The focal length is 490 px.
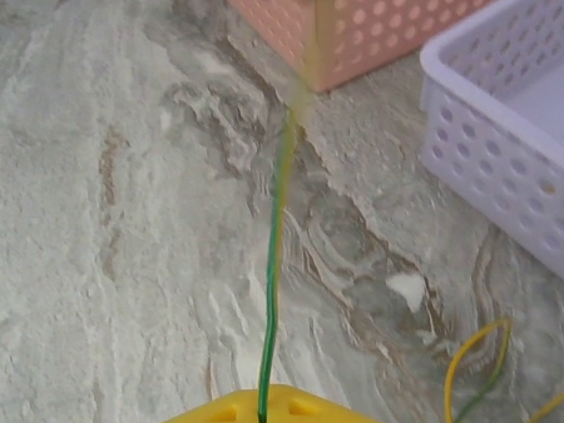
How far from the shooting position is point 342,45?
0.315m

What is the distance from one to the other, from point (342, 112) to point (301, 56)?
1.82 inches

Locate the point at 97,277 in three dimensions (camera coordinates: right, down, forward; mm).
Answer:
(-106, 38, 275)

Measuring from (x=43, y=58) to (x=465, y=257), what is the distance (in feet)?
1.175

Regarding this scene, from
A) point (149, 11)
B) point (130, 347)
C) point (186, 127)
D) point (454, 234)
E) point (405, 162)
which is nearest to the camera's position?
point (130, 347)

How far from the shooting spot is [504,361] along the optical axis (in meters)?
0.233

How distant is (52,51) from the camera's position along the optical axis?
0.401m

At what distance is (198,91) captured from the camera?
0.358 meters

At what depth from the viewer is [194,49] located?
38.7 cm

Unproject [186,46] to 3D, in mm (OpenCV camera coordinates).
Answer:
(-77, -131, 390)

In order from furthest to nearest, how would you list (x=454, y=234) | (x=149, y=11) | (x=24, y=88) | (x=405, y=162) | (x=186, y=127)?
(x=149, y=11)
(x=24, y=88)
(x=186, y=127)
(x=405, y=162)
(x=454, y=234)

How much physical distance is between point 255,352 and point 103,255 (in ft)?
0.359

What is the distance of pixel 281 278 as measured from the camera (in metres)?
0.266

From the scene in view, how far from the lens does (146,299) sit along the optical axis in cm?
26.4

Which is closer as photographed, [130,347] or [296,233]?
[130,347]

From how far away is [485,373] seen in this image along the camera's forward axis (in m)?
0.231

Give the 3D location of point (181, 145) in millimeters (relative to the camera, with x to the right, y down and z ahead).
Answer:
(-68, -44, 329)

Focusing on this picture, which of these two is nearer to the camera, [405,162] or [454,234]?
[454,234]

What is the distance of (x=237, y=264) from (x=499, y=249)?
142mm

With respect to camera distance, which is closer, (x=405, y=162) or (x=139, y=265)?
(x=139, y=265)

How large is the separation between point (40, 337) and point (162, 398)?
79 mm

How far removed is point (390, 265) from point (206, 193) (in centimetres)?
11.9

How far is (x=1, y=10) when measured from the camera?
444mm
